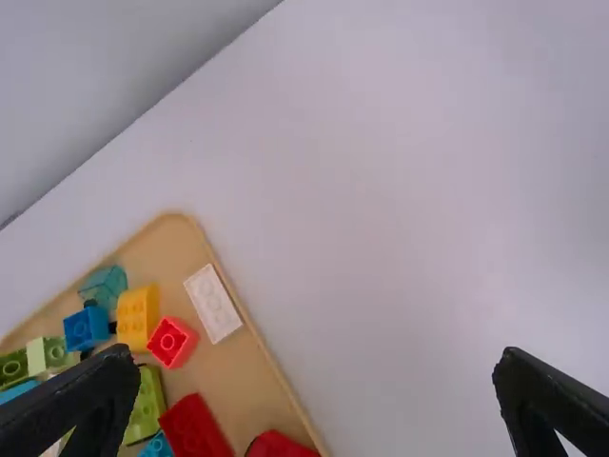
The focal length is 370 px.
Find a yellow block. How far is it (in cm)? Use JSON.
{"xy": [138, 316], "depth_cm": 33.4}
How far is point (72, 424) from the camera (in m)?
0.071
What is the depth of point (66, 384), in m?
0.070
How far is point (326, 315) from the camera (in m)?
0.311
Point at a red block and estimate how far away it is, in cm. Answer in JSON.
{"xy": [193, 433], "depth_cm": 29.4}
